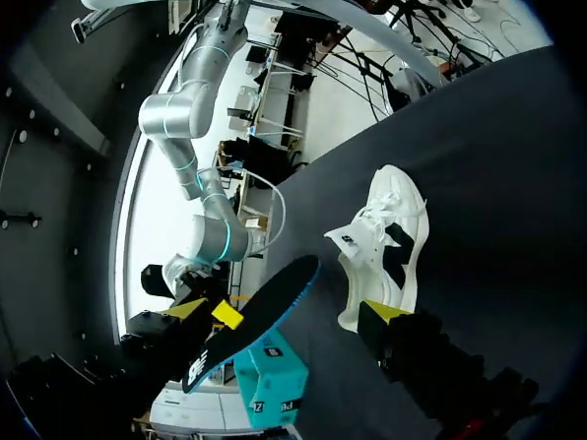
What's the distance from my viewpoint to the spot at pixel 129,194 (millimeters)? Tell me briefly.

Looking through the camera, the spot at pixel 129,194 is about 2388 mm away.

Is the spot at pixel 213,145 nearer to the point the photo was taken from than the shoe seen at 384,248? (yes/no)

No.

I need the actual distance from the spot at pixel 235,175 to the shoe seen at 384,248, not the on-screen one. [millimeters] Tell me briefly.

From the spot at pixel 235,175 to the shoe seen at 384,248 it is 3099 mm.

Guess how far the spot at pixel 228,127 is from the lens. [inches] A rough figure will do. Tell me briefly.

Measured from the camera, the spot at pixel 228,127 is 129 in away.

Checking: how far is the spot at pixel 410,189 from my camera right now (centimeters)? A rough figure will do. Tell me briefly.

Measured from the camera, the spot at pixel 410,189 is 30 cm away.

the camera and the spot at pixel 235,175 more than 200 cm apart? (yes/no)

Yes.

